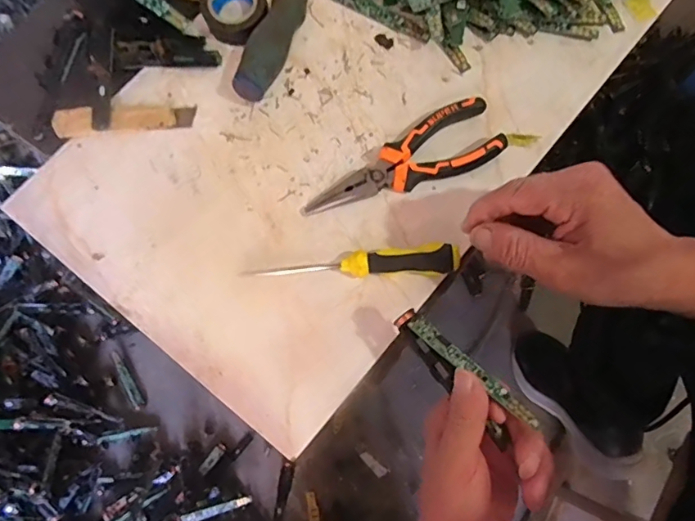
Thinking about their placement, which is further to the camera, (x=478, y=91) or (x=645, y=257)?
(x=478, y=91)

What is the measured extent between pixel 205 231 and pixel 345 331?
0.423 ft

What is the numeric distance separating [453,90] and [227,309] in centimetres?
25.2

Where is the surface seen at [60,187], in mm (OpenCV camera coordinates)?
(-213, -52, 396)

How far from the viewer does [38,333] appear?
0.77 m

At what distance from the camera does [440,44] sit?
1.398ft

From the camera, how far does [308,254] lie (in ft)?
1.23

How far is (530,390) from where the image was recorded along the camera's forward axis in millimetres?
721

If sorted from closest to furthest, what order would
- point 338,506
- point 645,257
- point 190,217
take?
point 645,257
point 190,217
point 338,506

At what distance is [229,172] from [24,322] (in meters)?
0.57

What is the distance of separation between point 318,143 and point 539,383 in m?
0.50

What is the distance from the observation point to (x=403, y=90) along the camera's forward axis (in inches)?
16.49

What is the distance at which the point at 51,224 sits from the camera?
0.39 meters

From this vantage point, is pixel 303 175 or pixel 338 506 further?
pixel 338 506

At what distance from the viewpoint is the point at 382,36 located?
432mm

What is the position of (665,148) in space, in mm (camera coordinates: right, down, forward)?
(490, -170, 749)

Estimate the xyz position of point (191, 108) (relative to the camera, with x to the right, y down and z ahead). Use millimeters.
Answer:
(-121, -117, 414)

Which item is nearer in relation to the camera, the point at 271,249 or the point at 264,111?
the point at 271,249

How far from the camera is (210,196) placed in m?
0.39

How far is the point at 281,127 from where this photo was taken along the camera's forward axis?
411 mm

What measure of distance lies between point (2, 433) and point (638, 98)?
1.07 meters

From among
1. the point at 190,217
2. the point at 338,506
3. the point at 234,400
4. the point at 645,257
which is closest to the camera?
the point at 645,257

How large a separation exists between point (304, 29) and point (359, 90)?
7.1 centimetres
